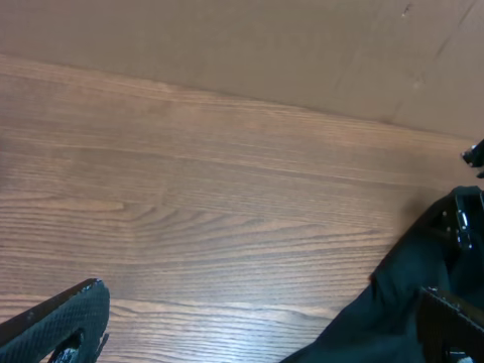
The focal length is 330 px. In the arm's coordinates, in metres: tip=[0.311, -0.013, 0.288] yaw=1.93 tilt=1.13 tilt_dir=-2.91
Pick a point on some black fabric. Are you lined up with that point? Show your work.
Black fabric: at (370, 333)
Going straight down, the gripper lands: below the image
Error right in the image ≈ 0.212 m
Error up in the image ≈ 0.066 m
Image right, in the arm's axes = (cos(yaw), sin(yaw)) = (cos(1.93), sin(1.93)) = (-0.352, 0.936)
Image up, in the arm's axes = (-sin(yaw), cos(yaw)) = (-0.936, -0.352)
Move = error right × image right + error up × image up = 0.212 × (-0.352, 0.936) + 0.066 × (-0.936, -0.352) = (-0.136, 0.175) m
New position = tip + move = (0.311, -0.013) + (-0.136, 0.175) = (0.175, 0.162) m
Length of the move = √((-0.136)² + 0.175²) = 0.222 m
Lined up (within 0.02 m)? 0.222 ≥ 0.02, so no
